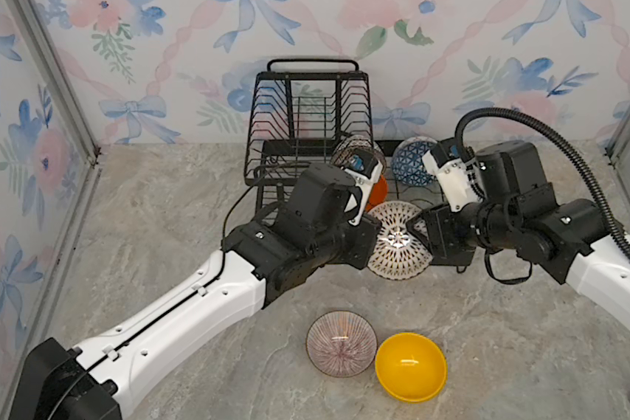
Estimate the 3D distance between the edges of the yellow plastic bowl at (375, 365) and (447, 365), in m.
0.114
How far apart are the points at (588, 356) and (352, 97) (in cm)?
59.6
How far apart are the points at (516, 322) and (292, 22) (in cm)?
68.0
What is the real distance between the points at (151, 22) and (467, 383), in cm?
85.0
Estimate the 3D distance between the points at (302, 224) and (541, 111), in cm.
80.5
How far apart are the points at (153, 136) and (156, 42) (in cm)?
25.0
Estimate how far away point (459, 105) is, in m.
1.183
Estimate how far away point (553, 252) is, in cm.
55.9
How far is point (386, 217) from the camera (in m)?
0.816
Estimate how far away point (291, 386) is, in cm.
89.2
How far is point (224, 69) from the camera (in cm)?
110.6
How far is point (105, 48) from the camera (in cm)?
107.3
